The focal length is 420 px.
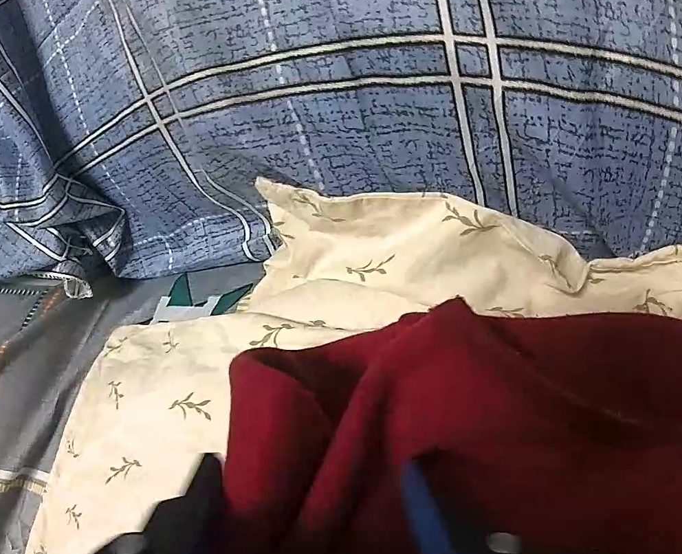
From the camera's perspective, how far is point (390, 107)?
0.514ft

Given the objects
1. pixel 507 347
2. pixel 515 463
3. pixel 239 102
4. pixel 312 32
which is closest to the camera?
pixel 515 463

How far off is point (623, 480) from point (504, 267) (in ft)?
0.330

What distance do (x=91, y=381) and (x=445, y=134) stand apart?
257 mm

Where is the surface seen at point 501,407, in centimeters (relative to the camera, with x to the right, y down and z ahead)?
(4.8, 3.7, 11.5)

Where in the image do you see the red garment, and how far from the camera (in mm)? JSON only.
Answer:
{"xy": [543, 432], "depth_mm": 109}

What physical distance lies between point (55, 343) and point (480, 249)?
286 mm

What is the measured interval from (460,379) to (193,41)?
0.178m

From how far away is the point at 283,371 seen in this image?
13.9 cm

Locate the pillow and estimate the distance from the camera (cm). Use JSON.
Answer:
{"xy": [179, 405], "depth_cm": 18.6}

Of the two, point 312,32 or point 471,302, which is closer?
point 312,32

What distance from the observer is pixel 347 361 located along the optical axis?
0.462 feet

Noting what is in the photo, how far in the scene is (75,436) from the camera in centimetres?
21.5

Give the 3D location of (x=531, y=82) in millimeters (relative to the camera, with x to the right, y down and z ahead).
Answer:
(67, -70, 127)

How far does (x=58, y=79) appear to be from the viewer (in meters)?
0.214

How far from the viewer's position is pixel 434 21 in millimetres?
128

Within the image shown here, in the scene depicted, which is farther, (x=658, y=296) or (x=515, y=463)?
(x=658, y=296)

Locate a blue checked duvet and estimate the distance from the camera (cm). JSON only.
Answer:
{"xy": [371, 54], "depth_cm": 14.5}

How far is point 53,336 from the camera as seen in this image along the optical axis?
0.257 m

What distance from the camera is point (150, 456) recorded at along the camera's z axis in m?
0.175
